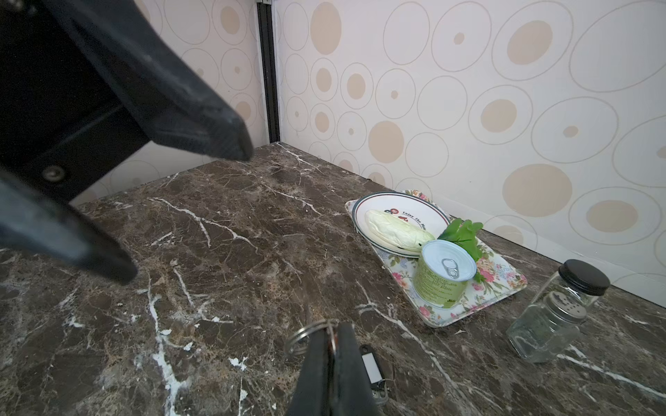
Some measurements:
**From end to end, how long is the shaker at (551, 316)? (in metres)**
I'd guess 0.092 m.

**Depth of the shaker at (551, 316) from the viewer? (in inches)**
The camera is 10.5 in from the shaker at (551, 316).

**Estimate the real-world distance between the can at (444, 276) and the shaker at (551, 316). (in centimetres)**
About 11.5 cm, straight-line.

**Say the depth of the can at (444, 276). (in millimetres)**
Around 316 mm.

